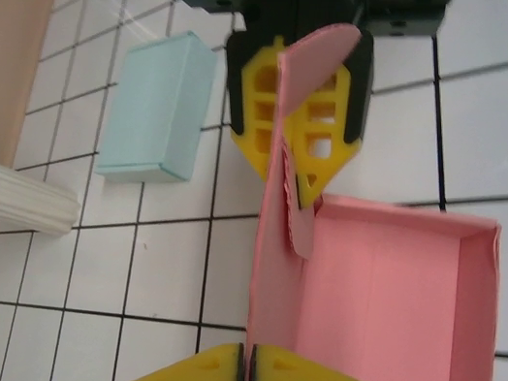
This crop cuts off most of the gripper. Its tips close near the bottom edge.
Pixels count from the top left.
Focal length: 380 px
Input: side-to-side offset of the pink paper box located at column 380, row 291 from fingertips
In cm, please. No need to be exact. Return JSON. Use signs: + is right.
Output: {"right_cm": 9}
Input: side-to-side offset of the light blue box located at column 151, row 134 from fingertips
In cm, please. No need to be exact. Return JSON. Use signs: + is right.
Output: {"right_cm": -9}
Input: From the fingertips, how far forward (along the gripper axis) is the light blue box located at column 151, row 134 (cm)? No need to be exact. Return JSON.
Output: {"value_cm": 32}
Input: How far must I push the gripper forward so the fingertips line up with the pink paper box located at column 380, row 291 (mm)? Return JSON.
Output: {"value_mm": 140}
